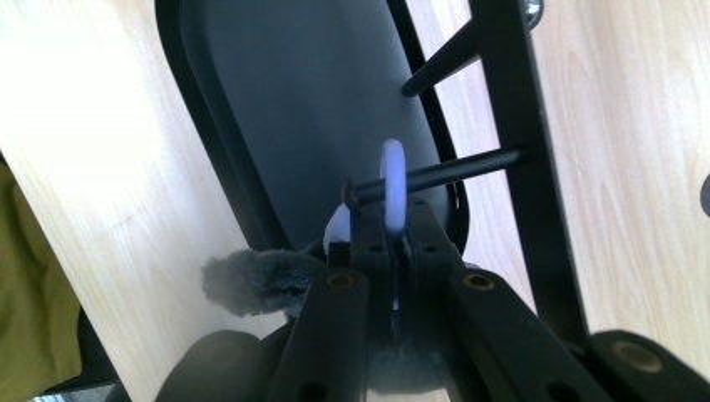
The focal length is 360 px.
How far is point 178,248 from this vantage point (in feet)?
0.936

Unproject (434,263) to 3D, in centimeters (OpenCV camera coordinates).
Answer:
(1.7, 1.3, 7.8)

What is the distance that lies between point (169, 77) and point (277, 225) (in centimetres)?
13.0

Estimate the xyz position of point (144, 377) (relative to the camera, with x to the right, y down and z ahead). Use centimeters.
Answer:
(-18.1, 15.2, 31.2)

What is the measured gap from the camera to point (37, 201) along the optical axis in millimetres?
278

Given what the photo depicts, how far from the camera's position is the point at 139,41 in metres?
0.253

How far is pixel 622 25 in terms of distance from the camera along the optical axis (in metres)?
0.248

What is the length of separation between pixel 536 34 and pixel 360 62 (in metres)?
0.124

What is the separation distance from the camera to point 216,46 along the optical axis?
0.251m

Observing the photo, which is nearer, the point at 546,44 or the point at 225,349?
the point at 225,349

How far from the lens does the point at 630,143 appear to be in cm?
26.4

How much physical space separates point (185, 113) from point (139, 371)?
22.4 centimetres

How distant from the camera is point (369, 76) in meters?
0.253

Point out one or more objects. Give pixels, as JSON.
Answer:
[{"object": "thin black peg", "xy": [444, 175]}]

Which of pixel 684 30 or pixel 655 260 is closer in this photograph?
pixel 684 30

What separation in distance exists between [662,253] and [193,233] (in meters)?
0.367

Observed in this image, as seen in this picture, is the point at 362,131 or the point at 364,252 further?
the point at 362,131

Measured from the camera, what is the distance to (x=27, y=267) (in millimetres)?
330
